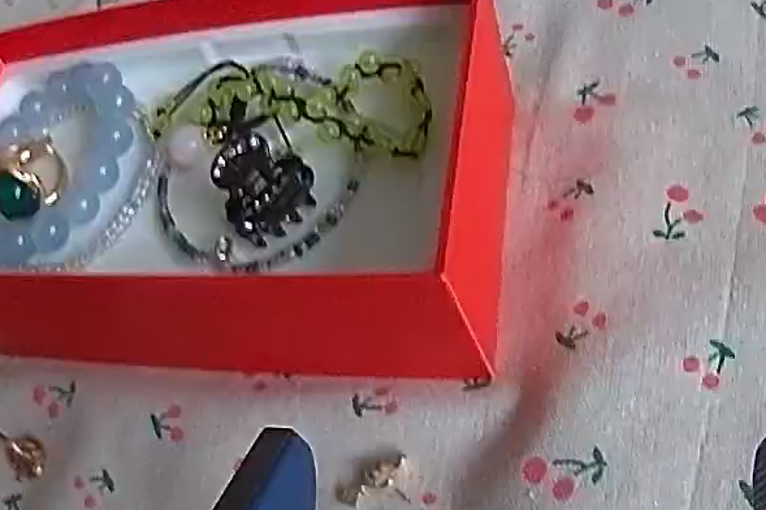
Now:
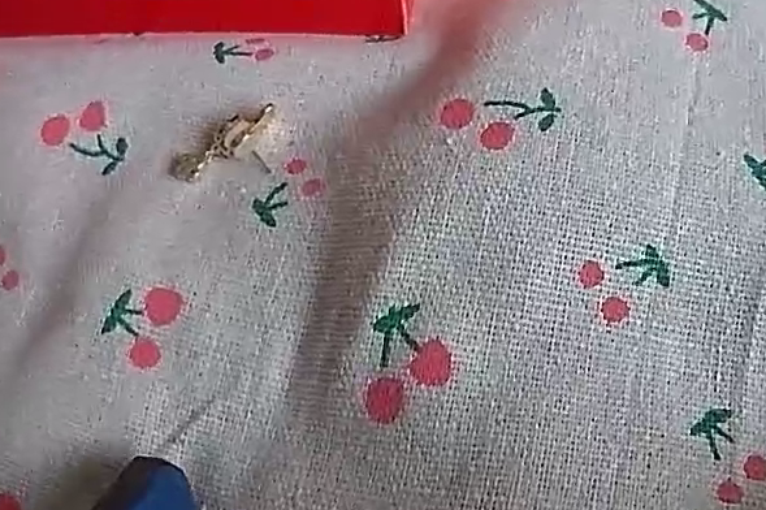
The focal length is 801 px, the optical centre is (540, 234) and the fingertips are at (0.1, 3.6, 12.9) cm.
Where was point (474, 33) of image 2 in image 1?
[543, 396]
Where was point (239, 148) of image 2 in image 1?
[386, 486]
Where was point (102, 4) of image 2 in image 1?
[256, 367]
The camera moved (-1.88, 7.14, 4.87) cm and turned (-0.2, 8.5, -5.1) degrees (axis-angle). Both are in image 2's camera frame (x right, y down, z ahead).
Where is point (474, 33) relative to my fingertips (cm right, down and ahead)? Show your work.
In image 1: (543, 396)
Lens distortion: small
With the camera's turn undone = (543, 396) rotated by (0.2, -8.5, 5.1) degrees = (409, 389)
Parallax in y = 389 - 33 = 356 px
Pixels from centre = 389 - 234 = 155 px
Depth = (focal length * move down - pixels from centre * move ahead) / parallax = (801 * 7.14 - 155 * 4.87) / 356 = (5719.14 - 754.85) / 356 = 4964.29 / 356 = 13.9 cm
Right of the camera = (x - centre x) * depth / focal length = (474 - 540) * 13.9 / 801 = -1.1 cm
Down from the camera = (y - centre y) * depth / focal length = (33 - 234) * 13.9 / 801 = -3.5 cm
From the fingertips = (right, down, depth) - fingertips = (-1.1, -3.5, 13.9) - (0.1, 3.6, 12.9) = (-1.2, -7.1, 1.0) cm
Between the fingers? no
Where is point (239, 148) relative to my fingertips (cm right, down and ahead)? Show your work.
In image 1: (386, 486)
Lens distortion: noticeable, but triangulation still works here
With the camera's turn undone = (386, 486) rotated by (0.2, -8.5, 5.1) degrees = (236, 473)
Parallax in y = 473 - 148 = 325 px
Pixels from centre = 473 - 234 = 239 px
Depth = (focal length * move down - pixels from centre * move ahead) / parallax = (801 * 7.14 - 239 * 4.87) / 325 = (5719.14 - 1163.93) / 325 = 4555.21 / 325 = 14.0 cm
Right of the camera ~ -5.6 cm
Down from the camera ~ -1.6 cm
From the fingertips = (right, down, depth) - fingertips = (-5.6, -1.6, 14.0) - (0.1, 3.6, 12.9) = (-5.7, -5.2, 1.1) cm
Between the fingers? no
